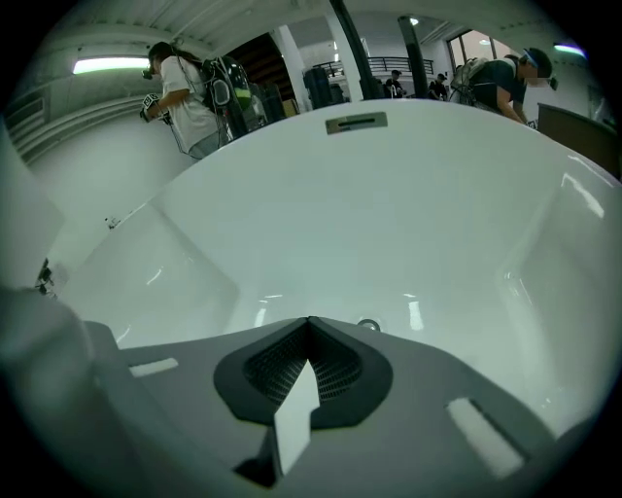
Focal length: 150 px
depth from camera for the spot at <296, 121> It's 0.258 metres away.
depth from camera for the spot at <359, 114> It's 0.229 metres away.
